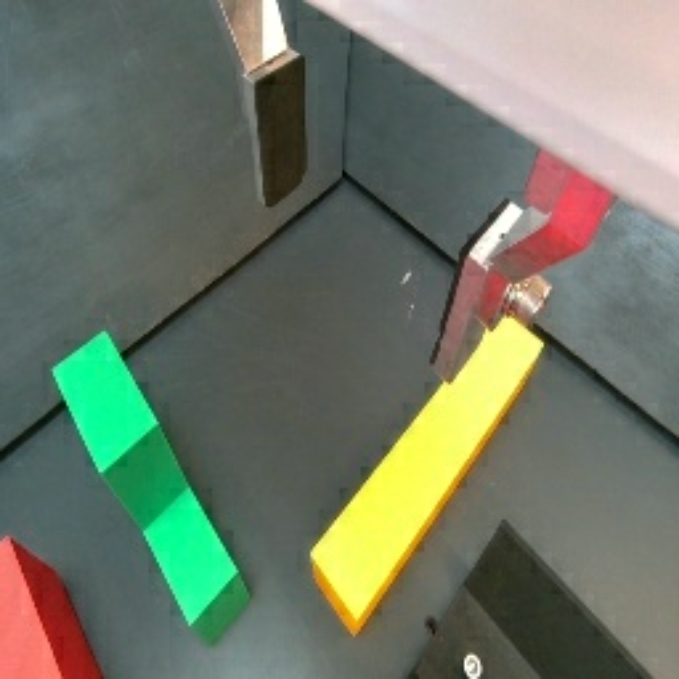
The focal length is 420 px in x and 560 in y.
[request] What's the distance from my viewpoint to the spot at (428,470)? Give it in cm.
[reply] 25.7 cm
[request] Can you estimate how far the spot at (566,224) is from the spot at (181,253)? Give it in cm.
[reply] 32.6 cm
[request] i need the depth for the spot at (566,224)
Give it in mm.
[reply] 93 mm
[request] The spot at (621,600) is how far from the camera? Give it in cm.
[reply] 25.5 cm
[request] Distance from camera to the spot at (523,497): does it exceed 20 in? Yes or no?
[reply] no
